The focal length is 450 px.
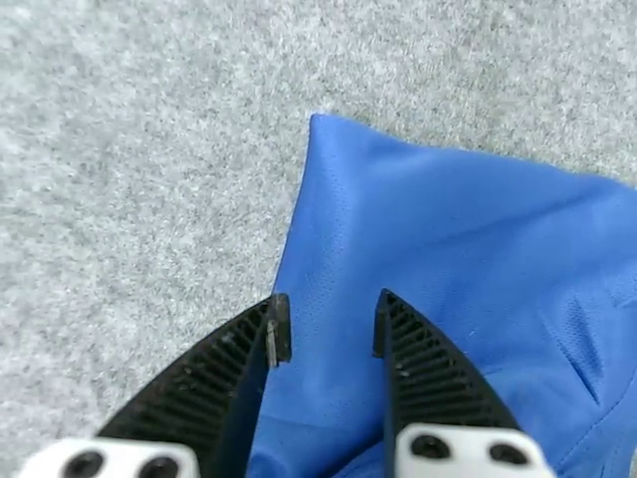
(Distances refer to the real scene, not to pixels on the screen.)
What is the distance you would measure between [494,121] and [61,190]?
163mm

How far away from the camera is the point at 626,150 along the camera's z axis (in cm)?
19.8

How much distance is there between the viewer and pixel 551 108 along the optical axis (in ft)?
0.617

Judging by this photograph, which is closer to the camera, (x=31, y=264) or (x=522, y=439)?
(x=522, y=439)

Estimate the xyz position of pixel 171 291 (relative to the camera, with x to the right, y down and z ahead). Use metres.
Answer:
(-0.049, 0.020, 0.162)

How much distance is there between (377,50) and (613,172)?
0.119m

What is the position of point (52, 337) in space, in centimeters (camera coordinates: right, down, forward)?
(-8.7, 3.5, 15.4)

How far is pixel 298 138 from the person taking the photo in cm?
16.6

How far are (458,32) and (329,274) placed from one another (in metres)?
0.106

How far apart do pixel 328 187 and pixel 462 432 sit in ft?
0.326

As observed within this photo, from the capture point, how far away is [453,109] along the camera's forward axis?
17.9cm

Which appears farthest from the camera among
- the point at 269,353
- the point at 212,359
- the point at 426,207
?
the point at 426,207

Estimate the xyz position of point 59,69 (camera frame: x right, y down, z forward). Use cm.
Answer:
(-8.0, -5.3, 14.6)

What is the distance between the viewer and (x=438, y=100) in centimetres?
17.7

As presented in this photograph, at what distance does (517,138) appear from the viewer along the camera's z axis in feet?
0.611

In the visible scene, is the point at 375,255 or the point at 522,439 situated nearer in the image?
the point at 522,439

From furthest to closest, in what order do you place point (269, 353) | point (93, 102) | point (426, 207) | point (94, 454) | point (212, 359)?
point (426, 207) > point (93, 102) > point (269, 353) > point (212, 359) > point (94, 454)

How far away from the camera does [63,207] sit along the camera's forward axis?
15.1 cm

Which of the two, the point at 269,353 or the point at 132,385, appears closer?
the point at 269,353

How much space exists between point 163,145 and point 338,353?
3.75 inches

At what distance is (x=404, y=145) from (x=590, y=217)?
0.079 m

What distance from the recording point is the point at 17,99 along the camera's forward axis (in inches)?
5.67

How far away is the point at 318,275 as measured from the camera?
0.161m
